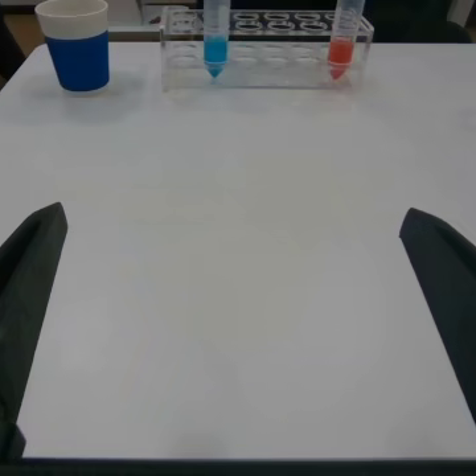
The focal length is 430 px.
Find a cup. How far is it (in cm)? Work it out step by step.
Location: (73, 19)
Endpoints: (47, 46), (108, 45)
Apparent span = sqrt((108 - 47)^2 + (46 - 45)^2) = 61 px
Real span ≈ 6.5 cm
Depth = focal length * real span / apparent span = 430 * 6.5 / 61 = 45.8 cm
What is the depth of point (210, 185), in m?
0.372
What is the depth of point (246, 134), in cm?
43.6
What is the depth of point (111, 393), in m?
0.235
